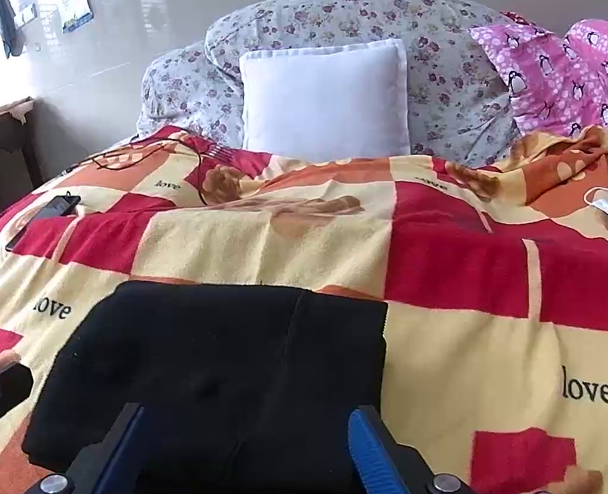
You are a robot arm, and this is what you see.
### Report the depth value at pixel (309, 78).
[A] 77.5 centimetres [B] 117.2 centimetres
A

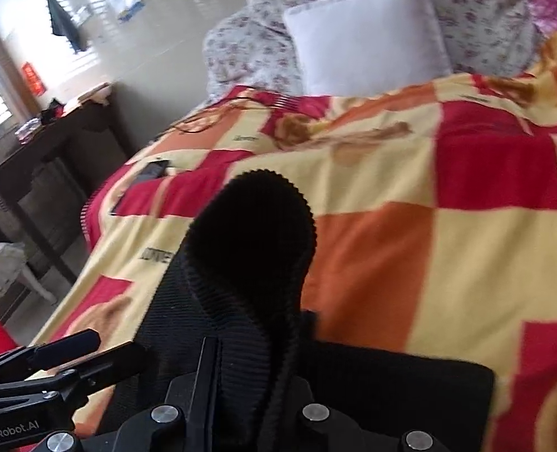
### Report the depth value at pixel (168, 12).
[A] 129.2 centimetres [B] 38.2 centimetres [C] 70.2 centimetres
A

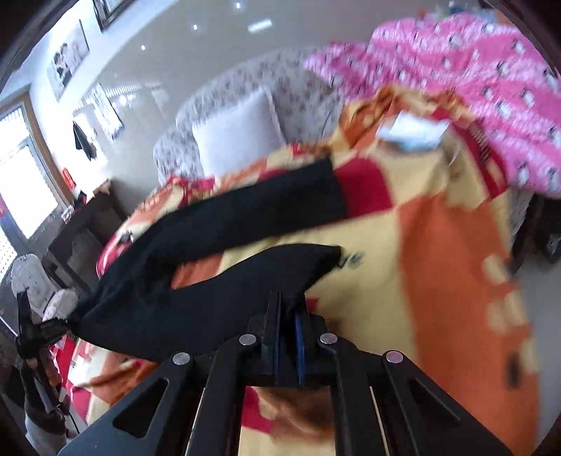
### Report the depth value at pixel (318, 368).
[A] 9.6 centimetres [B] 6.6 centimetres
B

